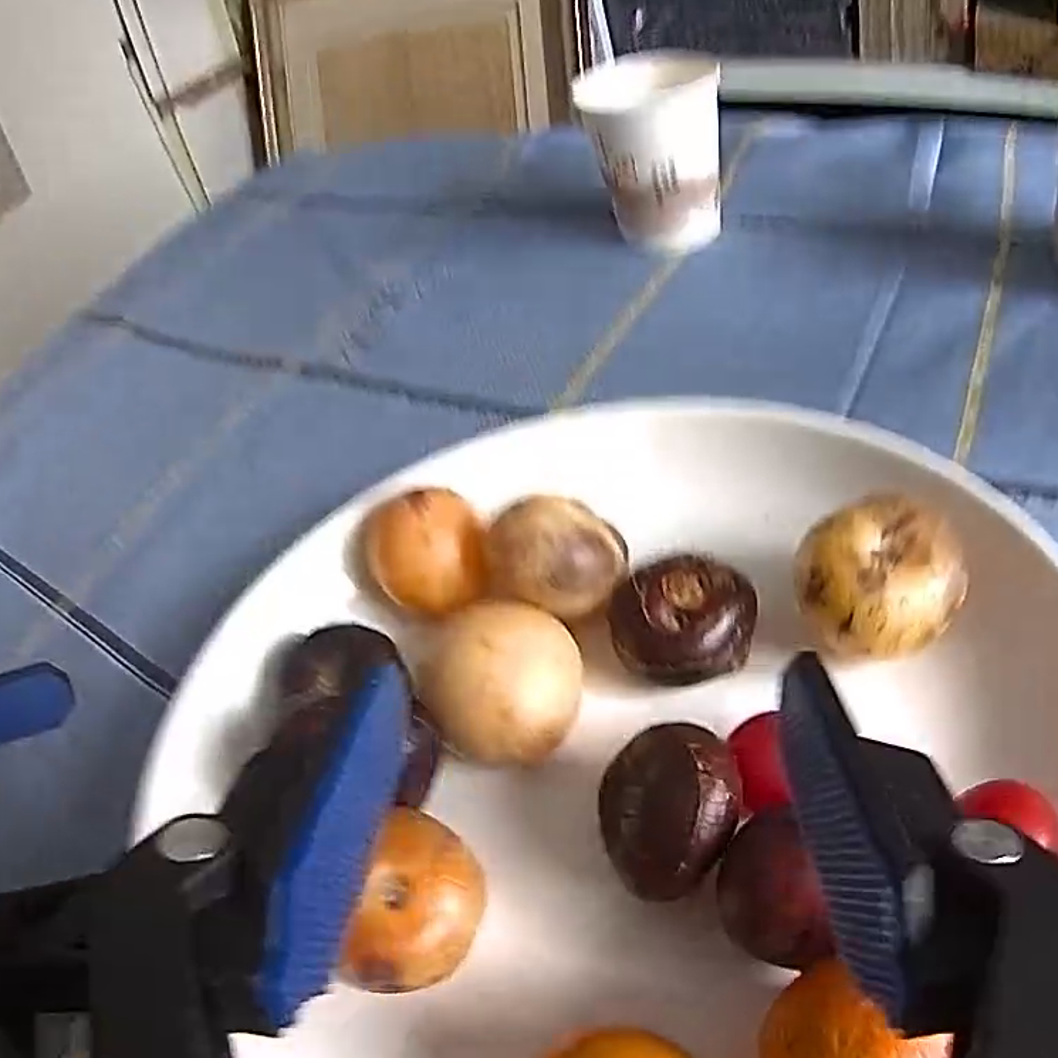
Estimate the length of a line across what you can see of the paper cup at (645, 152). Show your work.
Real span ~ 5.7 cm
Opposite edges: (598, 153), (717, 151)
Span in pixels = sqrt((717 - 598)**2 + (153 - 151)**2) = 119 px
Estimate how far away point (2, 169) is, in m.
1.112
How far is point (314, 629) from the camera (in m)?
0.242
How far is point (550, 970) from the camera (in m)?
0.182
